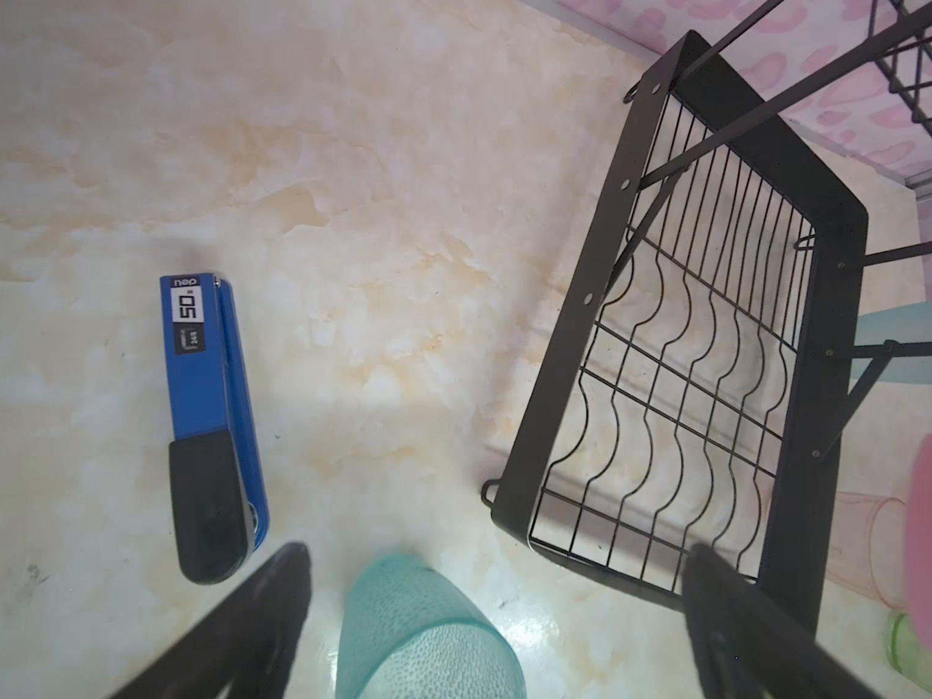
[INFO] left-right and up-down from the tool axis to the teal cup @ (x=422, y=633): Left by 27 mm, down by 88 mm
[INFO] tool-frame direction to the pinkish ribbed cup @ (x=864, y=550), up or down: Down
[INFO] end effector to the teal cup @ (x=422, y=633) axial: 36 mm
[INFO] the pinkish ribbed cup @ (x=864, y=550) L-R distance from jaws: Right by 309 mm
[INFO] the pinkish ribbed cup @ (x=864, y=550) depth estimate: 333 mm
